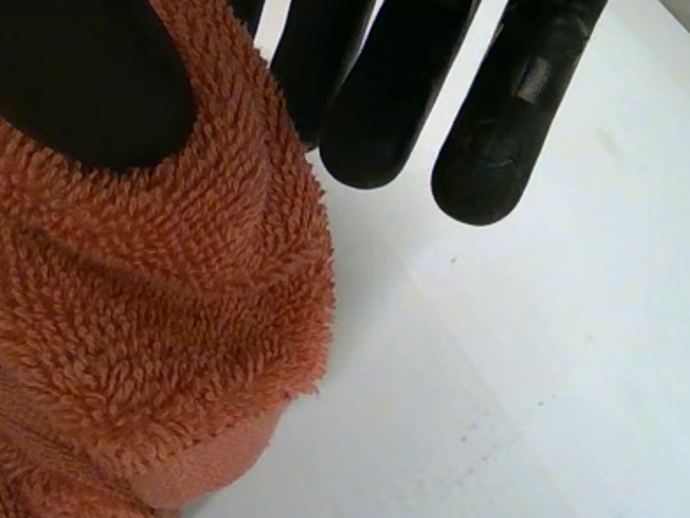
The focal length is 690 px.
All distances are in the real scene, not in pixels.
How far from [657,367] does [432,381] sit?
0.154m

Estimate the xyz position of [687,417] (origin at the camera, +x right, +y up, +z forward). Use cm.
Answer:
(18.8, -8.7, 41.4)

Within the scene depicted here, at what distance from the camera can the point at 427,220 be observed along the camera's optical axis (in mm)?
371

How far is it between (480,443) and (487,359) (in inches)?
1.64

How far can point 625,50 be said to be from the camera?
540 millimetres

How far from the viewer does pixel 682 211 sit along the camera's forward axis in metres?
0.480

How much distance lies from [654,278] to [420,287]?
0.566ft

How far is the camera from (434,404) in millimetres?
335

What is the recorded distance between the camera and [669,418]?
1.333ft

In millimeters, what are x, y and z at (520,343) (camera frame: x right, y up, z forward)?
(89, -42, 372)

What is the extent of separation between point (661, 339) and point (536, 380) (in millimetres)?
103

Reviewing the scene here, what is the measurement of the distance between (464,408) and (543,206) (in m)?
0.140

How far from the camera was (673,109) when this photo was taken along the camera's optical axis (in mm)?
532

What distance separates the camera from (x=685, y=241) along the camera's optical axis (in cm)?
47.1

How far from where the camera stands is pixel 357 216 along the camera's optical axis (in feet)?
1.158

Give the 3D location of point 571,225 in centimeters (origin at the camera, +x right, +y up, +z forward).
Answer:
(13.2, 2.0, 42.3)

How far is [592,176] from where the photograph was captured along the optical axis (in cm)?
45.0

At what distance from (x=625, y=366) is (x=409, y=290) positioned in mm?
139
